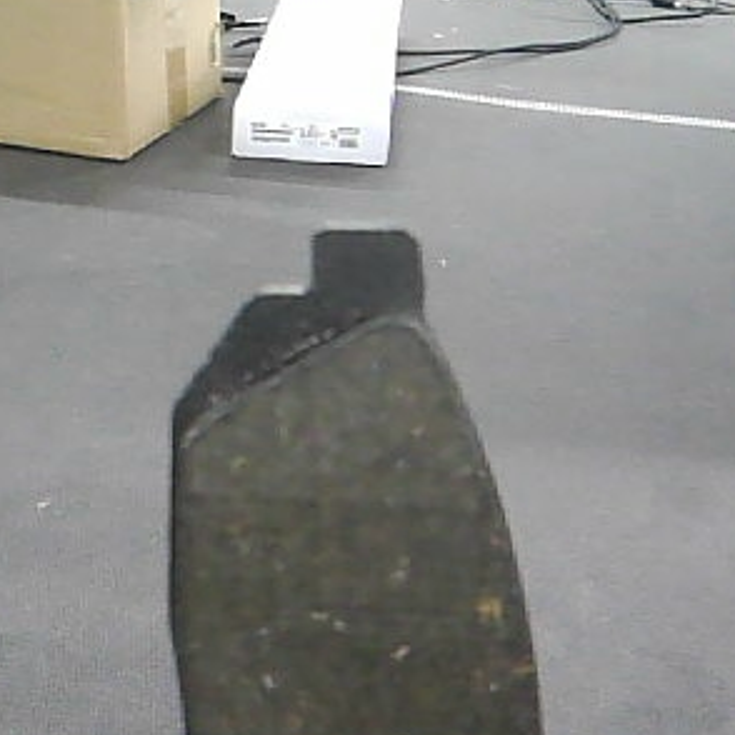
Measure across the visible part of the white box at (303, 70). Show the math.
Physical size: about 13.4 cm
Edge pixels: (252, 67), (394, 78)
Apparent size = sqrt((394 - 252)^2 + (78 - 67)^2) = 142 px
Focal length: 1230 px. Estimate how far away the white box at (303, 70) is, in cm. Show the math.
Depth = focal length * physical size / apparent size = 1230 * 13.4 / 142 = 116.1 cm
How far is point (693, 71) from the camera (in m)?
1.420
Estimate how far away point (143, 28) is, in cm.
103.7
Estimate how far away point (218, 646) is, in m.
0.131
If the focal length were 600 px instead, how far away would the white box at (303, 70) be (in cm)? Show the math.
Depth = focal length * physical size / apparent size = 600 * 13.4 / 142 = 56.6 cm
